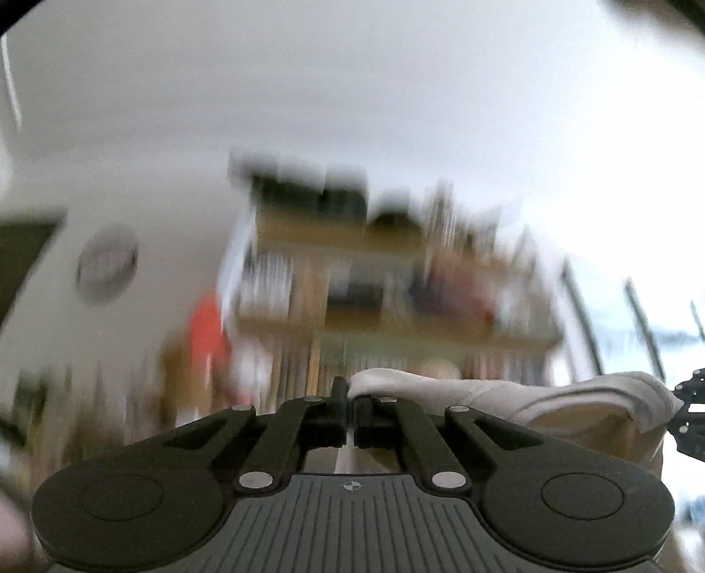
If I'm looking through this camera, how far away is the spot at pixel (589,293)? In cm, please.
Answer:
142.8 centimetres
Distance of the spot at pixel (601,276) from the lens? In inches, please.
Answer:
58.4 inches
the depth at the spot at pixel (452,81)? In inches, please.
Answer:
43.9 inches
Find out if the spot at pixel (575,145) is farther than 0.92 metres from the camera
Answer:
yep
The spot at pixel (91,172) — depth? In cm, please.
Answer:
140.5 centimetres
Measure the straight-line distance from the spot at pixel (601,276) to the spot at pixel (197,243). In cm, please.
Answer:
207.2 centimetres
